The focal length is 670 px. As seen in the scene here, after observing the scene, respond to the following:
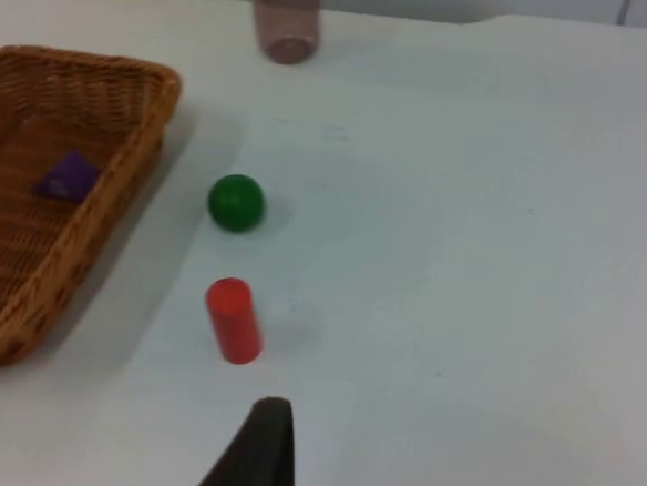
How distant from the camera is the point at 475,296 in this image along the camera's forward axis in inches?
18.95

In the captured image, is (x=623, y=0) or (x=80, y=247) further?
(x=623, y=0)

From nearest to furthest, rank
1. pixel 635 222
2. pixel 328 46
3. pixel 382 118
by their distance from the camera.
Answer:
pixel 635 222 < pixel 382 118 < pixel 328 46

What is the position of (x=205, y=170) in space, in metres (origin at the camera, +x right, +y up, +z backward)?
(-0.102, 0.063, -0.584)

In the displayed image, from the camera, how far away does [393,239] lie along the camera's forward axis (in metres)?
0.522

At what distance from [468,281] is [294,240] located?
5.35 inches

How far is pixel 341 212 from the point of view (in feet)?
1.781

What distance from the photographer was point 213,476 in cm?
8.9

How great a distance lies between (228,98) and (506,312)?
1.115ft

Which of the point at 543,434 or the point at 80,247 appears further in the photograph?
the point at 80,247

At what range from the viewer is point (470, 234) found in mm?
521

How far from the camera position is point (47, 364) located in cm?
45.9

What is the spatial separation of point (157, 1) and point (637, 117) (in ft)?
1.712

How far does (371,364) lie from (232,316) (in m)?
0.103

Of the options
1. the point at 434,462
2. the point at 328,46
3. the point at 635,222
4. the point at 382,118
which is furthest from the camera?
the point at 328,46

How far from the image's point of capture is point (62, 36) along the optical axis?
738 millimetres

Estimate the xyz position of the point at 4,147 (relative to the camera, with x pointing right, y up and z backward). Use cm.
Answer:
(-28.2, 8.5, -60.6)

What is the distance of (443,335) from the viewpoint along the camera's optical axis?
0.460 metres

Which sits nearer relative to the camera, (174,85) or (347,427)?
(347,427)

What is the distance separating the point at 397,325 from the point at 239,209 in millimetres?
147

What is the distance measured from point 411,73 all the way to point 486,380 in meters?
0.344

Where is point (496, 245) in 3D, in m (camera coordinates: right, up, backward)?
(0.131, -0.002, -0.513)

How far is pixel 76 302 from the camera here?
0.493 meters
